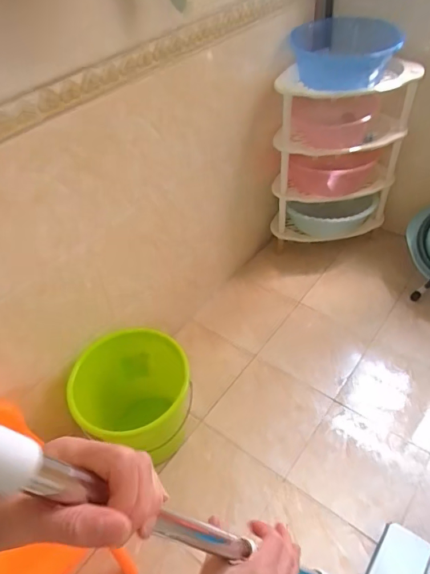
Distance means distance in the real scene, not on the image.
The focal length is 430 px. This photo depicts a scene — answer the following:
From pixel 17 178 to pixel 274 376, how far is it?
3.261 feet

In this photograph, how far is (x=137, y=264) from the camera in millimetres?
1270

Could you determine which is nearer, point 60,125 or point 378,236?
point 60,125

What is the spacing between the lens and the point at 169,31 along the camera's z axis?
1.019 meters

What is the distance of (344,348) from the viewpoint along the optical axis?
4.901 feet

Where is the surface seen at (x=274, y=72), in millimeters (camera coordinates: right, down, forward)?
(195, -704, 1408)

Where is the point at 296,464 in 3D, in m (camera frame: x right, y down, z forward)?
(0.234, 0.508, 1.227)

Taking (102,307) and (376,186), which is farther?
(376,186)

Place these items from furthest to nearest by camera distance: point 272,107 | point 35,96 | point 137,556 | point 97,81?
point 272,107 → point 137,556 → point 97,81 → point 35,96

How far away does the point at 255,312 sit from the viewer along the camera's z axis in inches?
66.11

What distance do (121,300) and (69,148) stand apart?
490mm

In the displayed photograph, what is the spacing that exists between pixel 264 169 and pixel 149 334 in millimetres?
783

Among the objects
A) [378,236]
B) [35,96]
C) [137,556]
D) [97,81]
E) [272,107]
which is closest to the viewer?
[35,96]

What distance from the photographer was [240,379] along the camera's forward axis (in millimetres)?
1459

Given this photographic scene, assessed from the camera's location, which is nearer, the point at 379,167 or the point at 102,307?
the point at 102,307

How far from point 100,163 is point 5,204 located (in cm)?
24.8

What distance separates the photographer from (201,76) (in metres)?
1.205

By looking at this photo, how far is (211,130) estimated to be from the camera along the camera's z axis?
132.5 centimetres

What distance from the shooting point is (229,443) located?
1.283 meters

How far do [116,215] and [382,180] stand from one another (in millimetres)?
1046

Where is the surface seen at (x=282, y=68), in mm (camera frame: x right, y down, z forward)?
(224, -730, 1433)

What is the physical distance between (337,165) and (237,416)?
93.6cm

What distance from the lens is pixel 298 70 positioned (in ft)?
4.867
